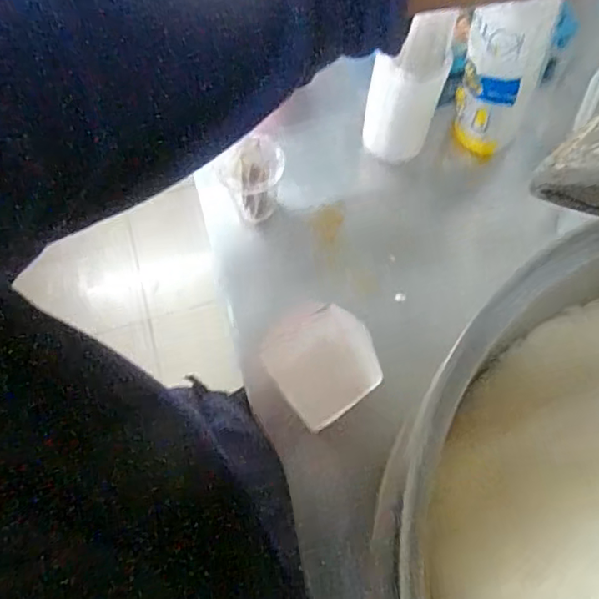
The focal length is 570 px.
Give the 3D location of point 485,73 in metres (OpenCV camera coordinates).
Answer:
(0.227, -0.276, 0.695)

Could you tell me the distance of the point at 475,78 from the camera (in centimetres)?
71.1

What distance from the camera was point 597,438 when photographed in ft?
1.268

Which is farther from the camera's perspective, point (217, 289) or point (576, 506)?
point (217, 289)

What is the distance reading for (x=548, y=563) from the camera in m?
0.384

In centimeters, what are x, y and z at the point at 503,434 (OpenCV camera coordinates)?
(14.5, 9.5, 40.2)

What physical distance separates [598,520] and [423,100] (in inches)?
20.48

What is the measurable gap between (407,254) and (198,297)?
290 mm

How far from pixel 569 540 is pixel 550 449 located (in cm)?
6.1

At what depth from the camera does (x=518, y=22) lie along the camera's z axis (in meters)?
0.622

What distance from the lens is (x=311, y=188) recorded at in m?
0.832

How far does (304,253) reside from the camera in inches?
30.27

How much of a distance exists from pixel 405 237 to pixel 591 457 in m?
0.454

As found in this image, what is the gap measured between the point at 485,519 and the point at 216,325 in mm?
443

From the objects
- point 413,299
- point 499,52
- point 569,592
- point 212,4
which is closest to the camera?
point 212,4

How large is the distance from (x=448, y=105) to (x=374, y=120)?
0.725 feet

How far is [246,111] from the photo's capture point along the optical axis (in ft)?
0.846

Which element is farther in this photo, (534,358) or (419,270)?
(419,270)

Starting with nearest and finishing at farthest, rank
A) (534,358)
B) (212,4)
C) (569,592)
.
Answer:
(212,4)
(569,592)
(534,358)

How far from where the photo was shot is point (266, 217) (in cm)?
77.6

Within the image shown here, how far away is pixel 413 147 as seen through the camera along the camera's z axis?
31.38 inches

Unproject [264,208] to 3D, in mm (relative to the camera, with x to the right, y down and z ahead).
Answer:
(-47, -125, 778)
